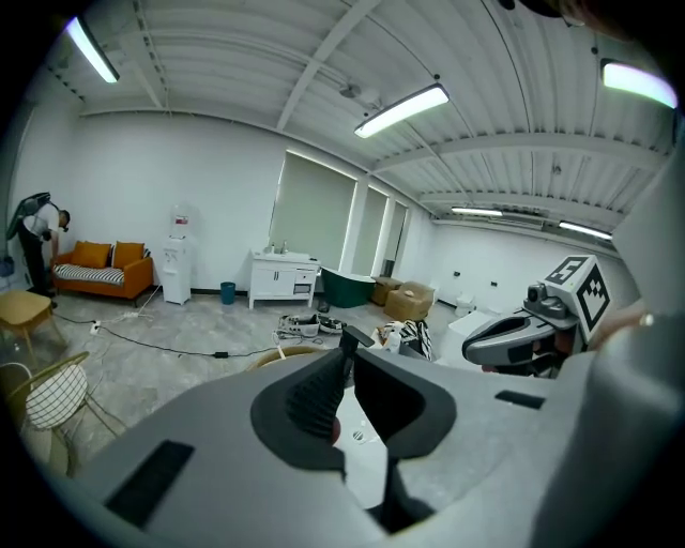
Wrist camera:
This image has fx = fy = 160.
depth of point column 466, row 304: 3514 millimetres
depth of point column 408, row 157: 2181 millimetres
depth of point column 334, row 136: 2164 millimetres
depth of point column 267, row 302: 2386 millimetres
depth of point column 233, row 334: 1474 millimetres
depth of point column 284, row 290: 2284 millimetres
